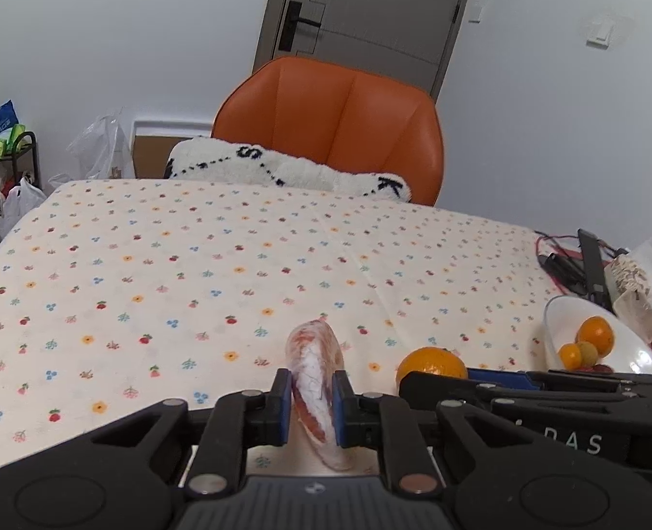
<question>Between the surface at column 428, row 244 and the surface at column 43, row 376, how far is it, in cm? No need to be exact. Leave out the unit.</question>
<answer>37</answer>
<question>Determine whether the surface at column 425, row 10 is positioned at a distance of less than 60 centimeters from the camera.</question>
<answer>no</answer>
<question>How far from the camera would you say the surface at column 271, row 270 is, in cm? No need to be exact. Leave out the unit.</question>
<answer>28</answer>
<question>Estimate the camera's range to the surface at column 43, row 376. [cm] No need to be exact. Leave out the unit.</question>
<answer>14</answer>
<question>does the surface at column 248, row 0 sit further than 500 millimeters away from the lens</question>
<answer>yes</answer>
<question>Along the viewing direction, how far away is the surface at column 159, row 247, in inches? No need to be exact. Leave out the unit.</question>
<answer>11</answer>
